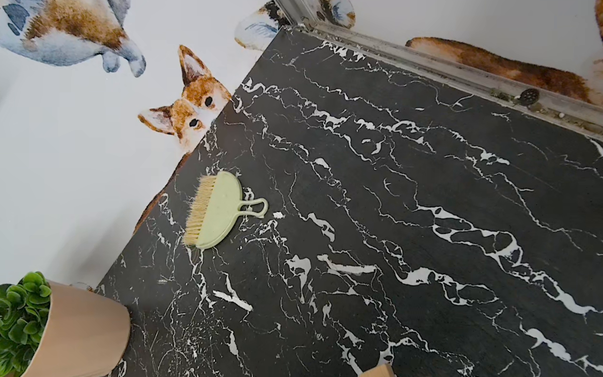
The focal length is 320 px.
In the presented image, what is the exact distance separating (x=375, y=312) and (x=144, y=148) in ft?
1.661

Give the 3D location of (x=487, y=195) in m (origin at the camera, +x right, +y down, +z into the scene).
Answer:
(0.173, 0.007, 0.287)

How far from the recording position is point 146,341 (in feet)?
1.604

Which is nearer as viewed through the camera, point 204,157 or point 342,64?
point 342,64

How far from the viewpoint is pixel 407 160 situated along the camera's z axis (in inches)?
13.77

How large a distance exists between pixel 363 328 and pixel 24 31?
0.556m

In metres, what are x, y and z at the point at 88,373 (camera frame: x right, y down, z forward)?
(-0.313, 0.257, 0.474)

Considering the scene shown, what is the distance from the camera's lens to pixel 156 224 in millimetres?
598

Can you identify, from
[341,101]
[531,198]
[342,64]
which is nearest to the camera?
[531,198]

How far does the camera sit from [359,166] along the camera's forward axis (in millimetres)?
385

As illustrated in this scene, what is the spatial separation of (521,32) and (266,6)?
0.441 metres

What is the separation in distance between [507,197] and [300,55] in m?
0.385

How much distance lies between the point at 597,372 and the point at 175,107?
0.645m

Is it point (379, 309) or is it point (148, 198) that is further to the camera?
point (148, 198)

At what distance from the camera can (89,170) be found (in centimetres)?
58.1

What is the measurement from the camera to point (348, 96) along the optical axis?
44.2cm

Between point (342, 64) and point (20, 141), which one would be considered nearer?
point (342, 64)

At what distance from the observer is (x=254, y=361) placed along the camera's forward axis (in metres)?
0.364

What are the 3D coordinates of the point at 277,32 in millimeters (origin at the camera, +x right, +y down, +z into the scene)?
(-42, -275, 640)

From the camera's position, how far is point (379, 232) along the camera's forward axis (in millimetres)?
336

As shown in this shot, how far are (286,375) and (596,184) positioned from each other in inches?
12.94

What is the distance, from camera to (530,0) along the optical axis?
10.98 inches

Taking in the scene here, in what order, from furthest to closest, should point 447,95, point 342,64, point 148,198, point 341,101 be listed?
point 148,198, point 342,64, point 341,101, point 447,95
